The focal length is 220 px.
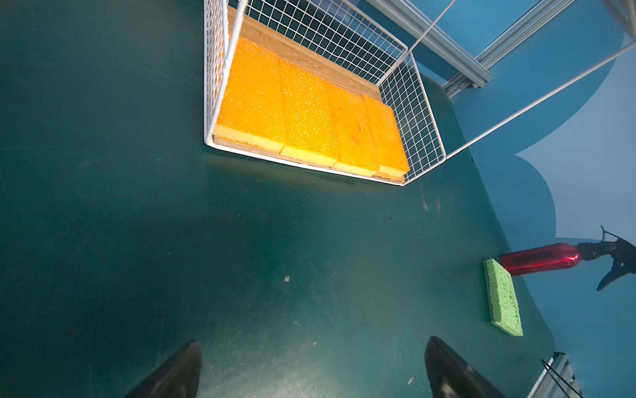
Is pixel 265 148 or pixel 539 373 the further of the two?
pixel 539 373

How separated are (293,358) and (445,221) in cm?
36.3

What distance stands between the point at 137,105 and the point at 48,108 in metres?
0.053

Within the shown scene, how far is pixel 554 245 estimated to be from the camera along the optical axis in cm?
44.6

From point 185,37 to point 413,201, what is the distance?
372mm

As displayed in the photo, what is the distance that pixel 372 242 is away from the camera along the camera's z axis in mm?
294

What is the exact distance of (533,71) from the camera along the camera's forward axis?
1.812ft

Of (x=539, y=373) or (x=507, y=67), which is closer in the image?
(x=539, y=373)

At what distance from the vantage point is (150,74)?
0.210 metres

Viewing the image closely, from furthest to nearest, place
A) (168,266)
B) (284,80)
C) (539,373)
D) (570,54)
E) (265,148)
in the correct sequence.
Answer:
(570,54) → (539,373) → (284,80) → (265,148) → (168,266)

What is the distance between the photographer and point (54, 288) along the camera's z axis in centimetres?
13.7

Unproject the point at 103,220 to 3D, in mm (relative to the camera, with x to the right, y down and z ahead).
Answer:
(-149, -1, 159)

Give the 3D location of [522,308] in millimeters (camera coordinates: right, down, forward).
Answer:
(467, 180, 496)

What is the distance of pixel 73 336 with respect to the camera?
0.440 feet

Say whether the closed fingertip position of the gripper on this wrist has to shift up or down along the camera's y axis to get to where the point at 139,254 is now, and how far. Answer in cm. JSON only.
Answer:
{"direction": "up", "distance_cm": 2.9}

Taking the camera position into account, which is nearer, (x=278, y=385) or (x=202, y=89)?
(x=278, y=385)

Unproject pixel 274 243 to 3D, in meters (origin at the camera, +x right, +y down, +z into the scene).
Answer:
(-0.039, 0.021, 0.222)

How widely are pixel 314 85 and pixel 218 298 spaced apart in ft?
0.825

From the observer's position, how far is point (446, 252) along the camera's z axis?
1.266 ft

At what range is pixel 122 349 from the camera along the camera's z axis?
0.144m

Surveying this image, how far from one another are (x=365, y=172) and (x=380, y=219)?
0.067 meters

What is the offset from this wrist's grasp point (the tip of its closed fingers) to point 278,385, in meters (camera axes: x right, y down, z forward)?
(-0.028, 0.075, 0.090)

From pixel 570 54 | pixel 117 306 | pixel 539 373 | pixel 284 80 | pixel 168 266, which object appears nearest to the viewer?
pixel 117 306

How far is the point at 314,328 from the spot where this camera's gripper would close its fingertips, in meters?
0.130

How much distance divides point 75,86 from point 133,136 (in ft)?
0.170

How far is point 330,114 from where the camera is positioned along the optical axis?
278 mm

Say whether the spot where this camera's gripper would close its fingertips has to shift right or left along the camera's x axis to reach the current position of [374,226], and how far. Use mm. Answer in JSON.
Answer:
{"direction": "right", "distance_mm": 86}
